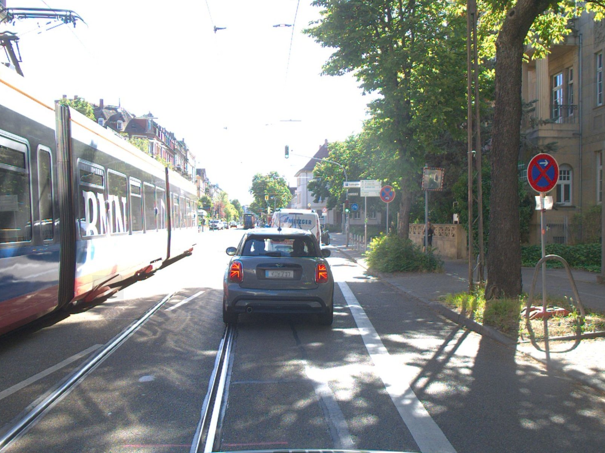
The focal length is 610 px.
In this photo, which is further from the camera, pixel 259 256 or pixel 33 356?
pixel 259 256

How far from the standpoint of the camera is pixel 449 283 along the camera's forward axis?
16214 mm

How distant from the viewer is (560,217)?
89.9 feet

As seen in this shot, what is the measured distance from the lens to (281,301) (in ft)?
28.8

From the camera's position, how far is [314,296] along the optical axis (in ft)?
29.0

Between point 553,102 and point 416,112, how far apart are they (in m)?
14.0

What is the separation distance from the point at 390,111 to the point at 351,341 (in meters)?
12.7

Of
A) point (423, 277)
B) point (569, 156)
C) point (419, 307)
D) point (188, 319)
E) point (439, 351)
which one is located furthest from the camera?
point (569, 156)

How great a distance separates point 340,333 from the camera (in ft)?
28.3

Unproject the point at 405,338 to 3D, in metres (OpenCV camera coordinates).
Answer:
(1.42, 1.49, 8.51)

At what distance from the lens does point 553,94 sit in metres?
30.4

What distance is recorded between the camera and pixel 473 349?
26.3 feet

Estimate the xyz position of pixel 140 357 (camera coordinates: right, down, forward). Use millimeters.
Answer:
(-1838, 1423, 6916)

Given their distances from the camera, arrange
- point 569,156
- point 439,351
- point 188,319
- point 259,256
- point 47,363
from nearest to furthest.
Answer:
point 47,363, point 439,351, point 259,256, point 188,319, point 569,156

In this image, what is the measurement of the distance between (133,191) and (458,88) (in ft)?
39.6

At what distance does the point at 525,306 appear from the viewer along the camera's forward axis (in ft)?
33.5

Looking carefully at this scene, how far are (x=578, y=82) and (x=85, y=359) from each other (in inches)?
1051

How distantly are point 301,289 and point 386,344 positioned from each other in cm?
154

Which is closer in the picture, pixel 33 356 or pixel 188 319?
pixel 33 356

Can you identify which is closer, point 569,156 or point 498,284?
point 498,284

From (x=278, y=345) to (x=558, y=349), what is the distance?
3.70m

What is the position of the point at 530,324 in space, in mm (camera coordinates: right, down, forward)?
(3455, 1412, 9326)

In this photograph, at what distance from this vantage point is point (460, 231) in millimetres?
25704
